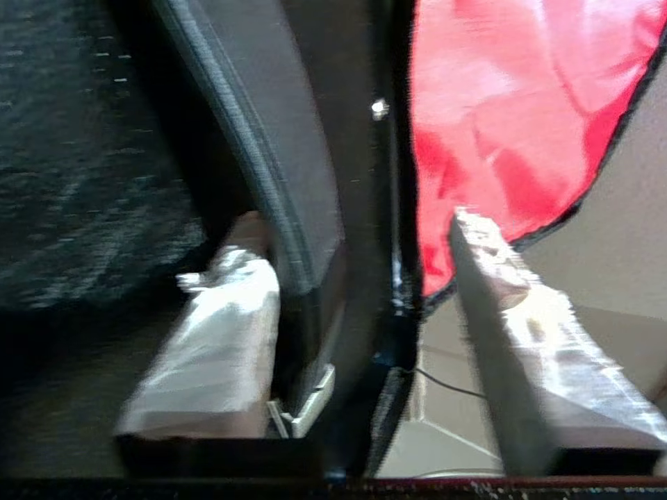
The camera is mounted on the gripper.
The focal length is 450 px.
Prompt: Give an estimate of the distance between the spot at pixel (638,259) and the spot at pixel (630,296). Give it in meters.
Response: 0.046 m.

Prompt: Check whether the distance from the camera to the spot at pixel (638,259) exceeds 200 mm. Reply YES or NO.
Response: YES.

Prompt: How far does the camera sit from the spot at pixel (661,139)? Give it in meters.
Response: 0.308 m.

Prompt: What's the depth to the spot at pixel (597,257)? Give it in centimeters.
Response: 40.2 cm.

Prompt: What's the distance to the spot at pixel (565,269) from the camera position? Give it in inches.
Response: 17.2 in.

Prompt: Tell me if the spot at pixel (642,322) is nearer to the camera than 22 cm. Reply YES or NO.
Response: NO.

